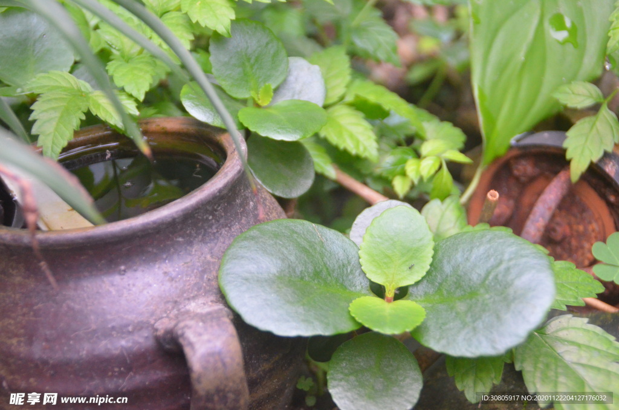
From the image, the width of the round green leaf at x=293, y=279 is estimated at 2 inches.
